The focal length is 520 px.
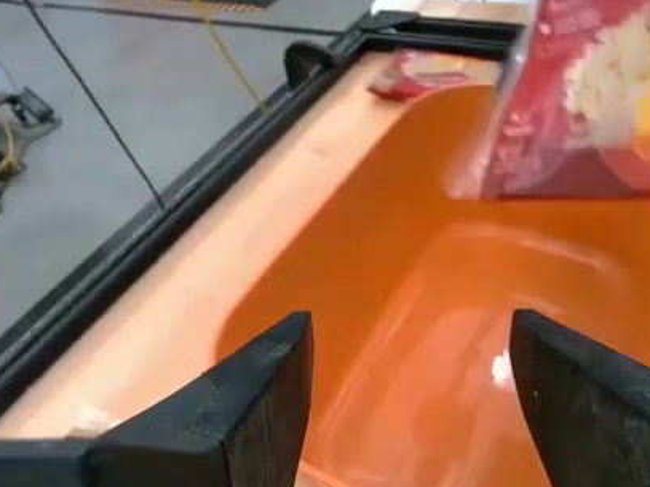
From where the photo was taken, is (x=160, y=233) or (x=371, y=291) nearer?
(x=371, y=291)

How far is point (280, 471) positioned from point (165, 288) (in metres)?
0.368

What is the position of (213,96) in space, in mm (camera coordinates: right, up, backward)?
(-517, 685, -2466)

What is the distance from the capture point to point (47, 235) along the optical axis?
6.275ft

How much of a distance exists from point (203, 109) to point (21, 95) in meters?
0.990

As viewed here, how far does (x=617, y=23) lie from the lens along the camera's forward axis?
0.172m

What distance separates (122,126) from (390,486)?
2415mm

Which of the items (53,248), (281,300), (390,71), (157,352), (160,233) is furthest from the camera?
(53,248)

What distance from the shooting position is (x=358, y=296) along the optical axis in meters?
0.333

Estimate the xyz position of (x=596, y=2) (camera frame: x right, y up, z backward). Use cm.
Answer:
(10.1, 9.0, -18.4)

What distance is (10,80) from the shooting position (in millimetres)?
2869

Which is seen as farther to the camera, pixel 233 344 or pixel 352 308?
pixel 352 308

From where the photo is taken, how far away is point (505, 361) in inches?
12.41

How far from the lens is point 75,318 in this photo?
0.402m

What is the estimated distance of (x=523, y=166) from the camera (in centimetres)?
17.2

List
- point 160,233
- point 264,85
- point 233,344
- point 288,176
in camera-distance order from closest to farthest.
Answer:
point 233,344 → point 160,233 → point 288,176 → point 264,85

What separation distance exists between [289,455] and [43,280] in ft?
6.189

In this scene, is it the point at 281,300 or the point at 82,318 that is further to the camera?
the point at 82,318

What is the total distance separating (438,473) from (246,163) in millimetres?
353

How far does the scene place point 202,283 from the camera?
1.394ft

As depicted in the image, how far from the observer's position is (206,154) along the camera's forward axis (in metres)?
2.109

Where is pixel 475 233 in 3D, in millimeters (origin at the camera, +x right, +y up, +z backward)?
(119, 8, -401)

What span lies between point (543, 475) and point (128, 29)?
3.590 m
